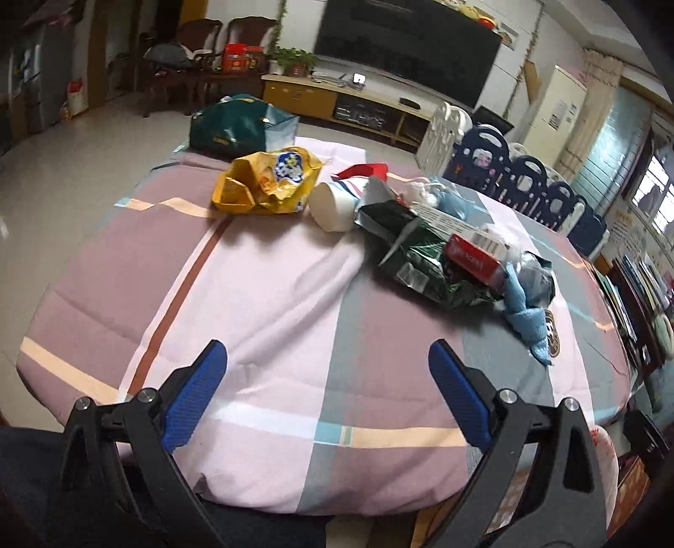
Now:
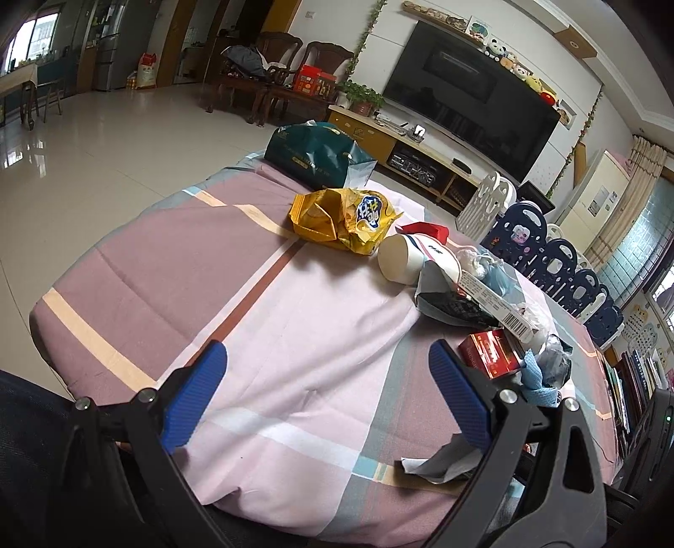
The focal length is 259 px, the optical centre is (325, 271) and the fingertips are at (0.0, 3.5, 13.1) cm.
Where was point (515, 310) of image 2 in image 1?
[481, 230]
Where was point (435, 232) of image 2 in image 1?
[371, 171]
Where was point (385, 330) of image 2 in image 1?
[324, 283]
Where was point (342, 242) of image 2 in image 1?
[264, 207]
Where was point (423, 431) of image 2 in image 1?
[387, 383]
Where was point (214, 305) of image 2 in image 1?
[154, 304]
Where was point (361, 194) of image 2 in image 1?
[276, 154]
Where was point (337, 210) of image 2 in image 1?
[250, 177]
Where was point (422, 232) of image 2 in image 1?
[358, 175]
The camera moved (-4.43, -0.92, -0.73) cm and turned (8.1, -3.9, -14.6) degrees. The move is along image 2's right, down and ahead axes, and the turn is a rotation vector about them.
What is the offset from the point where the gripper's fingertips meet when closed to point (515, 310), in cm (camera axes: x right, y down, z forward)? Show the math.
Match in image 1: (481, 230)
Lens distortion: too large to triangulate
Estimated depth: about 23.9 cm
Right of the camera: about 22.1 cm
Down from the camera: about 4.6 cm
Offset = (right, down, depth) - fingertips = (22.1, 4.6, 23.9) - (0.0, 3.5, 13.1) = (22.1, 1.1, 10.8) cm
Between the fingers? no
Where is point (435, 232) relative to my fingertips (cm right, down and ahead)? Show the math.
Match in image 1: (371, 171)
Lens distortion: too large to triangulate
Estimated depth: about 33.1 cm
Right of the camera: about 15.1 cm
Down from the camera: about -5.3 cm
Offset = (right, down, depth) - fingertips = (15.1, -5.3, 33.1) - (0.0, 3.5, 13.1) = (15.1, -8.8, 20.0) cm
Between the fingers? no
